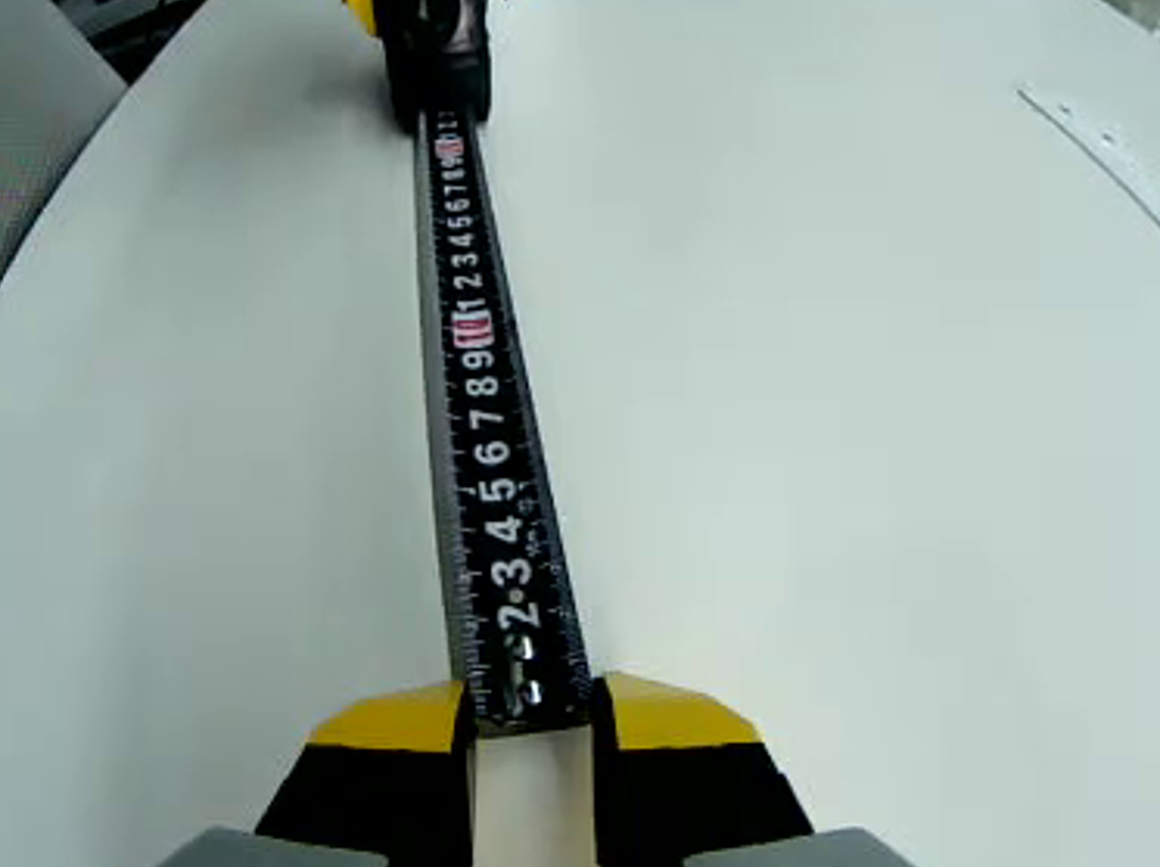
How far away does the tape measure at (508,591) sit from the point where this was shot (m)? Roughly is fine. I'd estimate 0.12 metres.
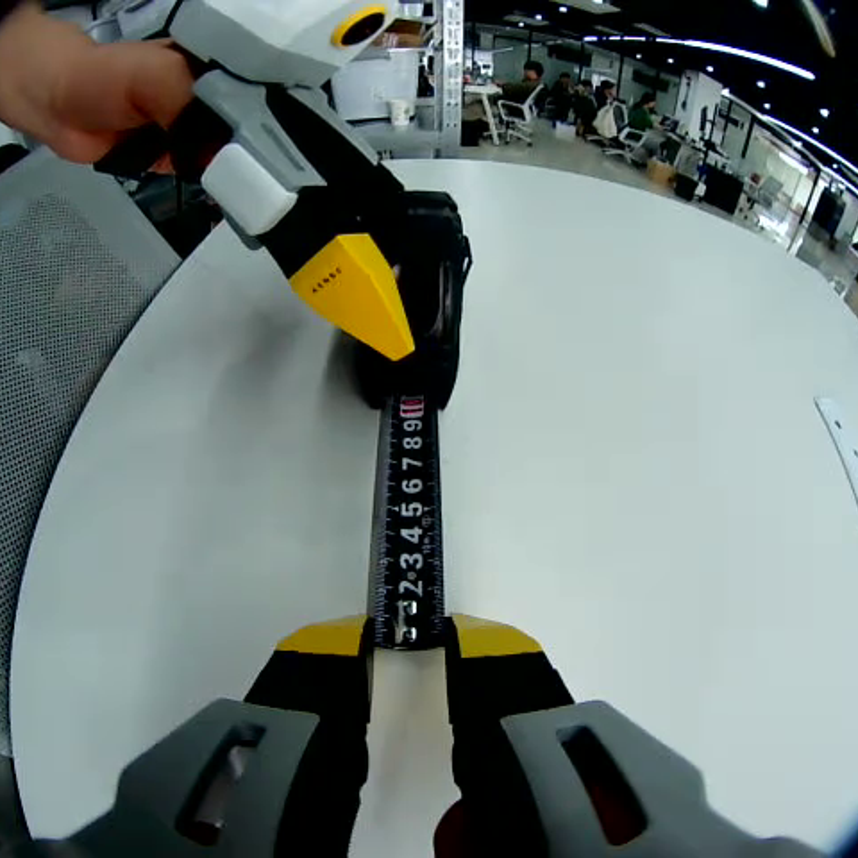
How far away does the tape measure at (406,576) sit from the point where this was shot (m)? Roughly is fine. I'd estimate 0.12 metres.
